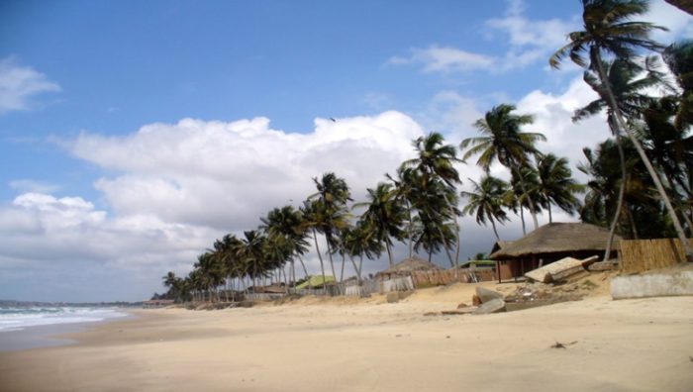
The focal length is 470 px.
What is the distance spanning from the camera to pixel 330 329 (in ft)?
45.8

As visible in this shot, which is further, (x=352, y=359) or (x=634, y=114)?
(x=634, y=114)

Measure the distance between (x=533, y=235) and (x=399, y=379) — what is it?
84.0 ft

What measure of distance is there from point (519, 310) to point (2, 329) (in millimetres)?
26656

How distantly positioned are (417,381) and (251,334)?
1032 centimetres

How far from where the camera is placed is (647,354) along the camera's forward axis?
5809 millimetres

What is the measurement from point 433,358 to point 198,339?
32.3 feet

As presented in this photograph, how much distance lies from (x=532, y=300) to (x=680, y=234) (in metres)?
6.65

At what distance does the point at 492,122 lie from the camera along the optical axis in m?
30.4

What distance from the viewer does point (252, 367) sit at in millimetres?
7332

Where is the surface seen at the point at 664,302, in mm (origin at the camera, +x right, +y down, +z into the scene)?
(7608, 2544, 11148)

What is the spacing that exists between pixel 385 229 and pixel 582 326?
37030 mm

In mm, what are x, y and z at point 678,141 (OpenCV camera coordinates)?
(15290, -2529, 21469)

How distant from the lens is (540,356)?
6.41 m

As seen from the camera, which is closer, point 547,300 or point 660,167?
point 547,300

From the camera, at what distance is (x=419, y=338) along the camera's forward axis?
30.7ft

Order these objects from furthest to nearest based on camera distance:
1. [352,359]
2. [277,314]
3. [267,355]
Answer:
[277,314]
[267,355]
[352,359]

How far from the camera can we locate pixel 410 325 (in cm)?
1252

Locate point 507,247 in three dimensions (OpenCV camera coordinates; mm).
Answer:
(9880, 3192, 28641)

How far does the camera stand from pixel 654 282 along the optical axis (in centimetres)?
1232

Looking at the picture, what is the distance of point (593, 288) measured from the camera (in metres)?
15.2

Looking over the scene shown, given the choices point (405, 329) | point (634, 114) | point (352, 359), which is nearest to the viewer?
point (352, 359)

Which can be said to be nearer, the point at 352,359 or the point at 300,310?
the point at 352,359
